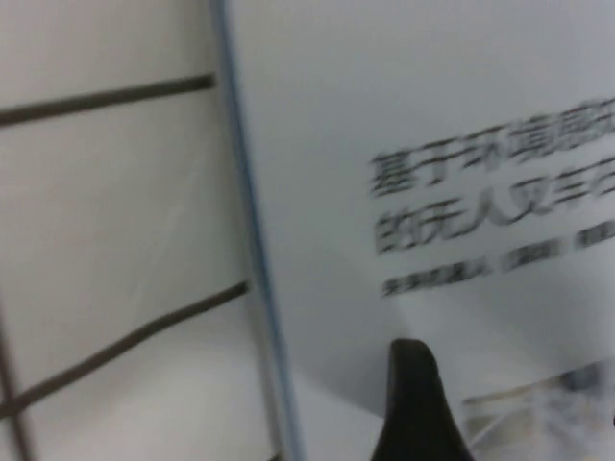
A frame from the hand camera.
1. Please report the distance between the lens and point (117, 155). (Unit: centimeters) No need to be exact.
12
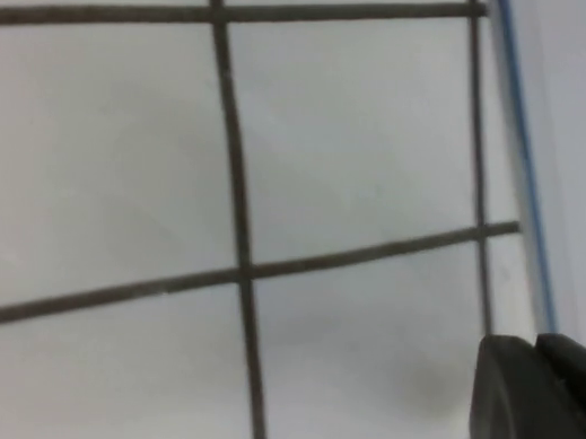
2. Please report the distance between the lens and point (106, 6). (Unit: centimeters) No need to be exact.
12
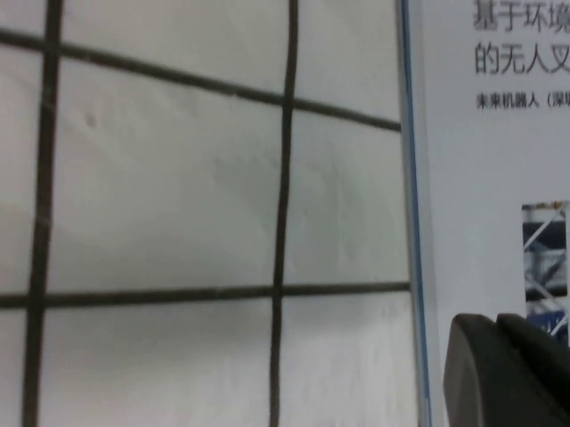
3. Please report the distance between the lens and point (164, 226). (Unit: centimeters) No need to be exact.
12
